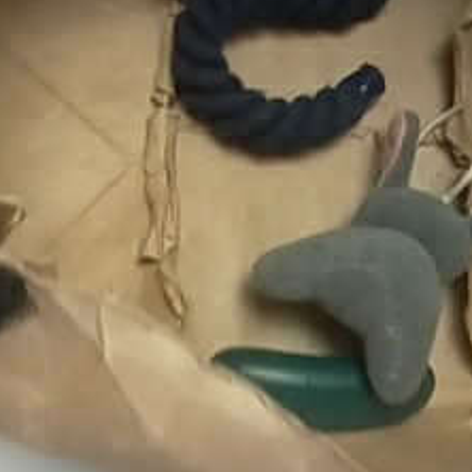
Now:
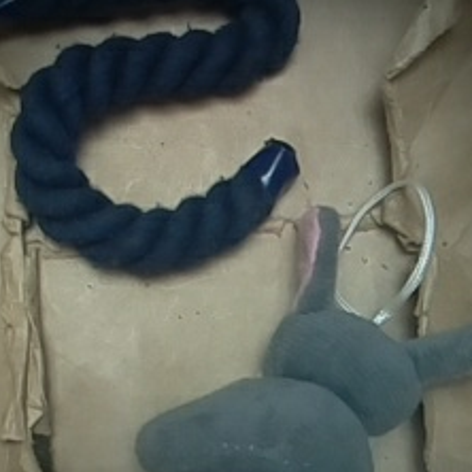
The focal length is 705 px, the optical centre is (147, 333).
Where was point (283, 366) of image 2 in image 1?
[373, 220]
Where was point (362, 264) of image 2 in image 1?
[422, 171]
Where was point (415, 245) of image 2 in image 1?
[466, 158]
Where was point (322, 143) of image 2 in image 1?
[399, 76]
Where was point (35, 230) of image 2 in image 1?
[176, 106]
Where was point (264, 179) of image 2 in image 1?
[362, 89]
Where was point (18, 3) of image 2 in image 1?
out of view
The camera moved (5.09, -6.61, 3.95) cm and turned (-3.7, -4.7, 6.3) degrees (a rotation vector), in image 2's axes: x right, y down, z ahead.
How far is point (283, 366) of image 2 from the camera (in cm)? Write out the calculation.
Same point in image 1: (373, 220)
Lens distortion: small
With the camera's turn undone = (373, 220) rotated by (3.7, 4.7, -6.3) degrees = (425, 140)
Disparity in y = 140 - 366 = -226 px
Pixels from centre = 140 - 333 = -193 px
Depth = (focal length * move down - pixels from centre * move ahead) / disparity = (705 * (-6.61) - (-193) * 3.95) / (-226) = (-4660.05 - (-762.35)) / (-226) = -3897.7 / (-226) = 17.2 cm
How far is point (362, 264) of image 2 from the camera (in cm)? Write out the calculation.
Same point in image 1: (422, 171)
Lens distortion: small
With the camera's turn undone = (422, 171) rotated by (3.7, 4.7, -6.3) degrees = (473, 81)
Disparity in y = 81 - 264 = -183 px
Pixels from centre = 81 - 333 = -252 px
Depth = (focal length * move down - pixels from centre * move ahead) / disparity = (705 * (-6.61) - (-252) * 3.95) / (-183) = (-4660.05 - (-995.4)) / (-183) = -3664.65 / (-183) = 20.0 cm
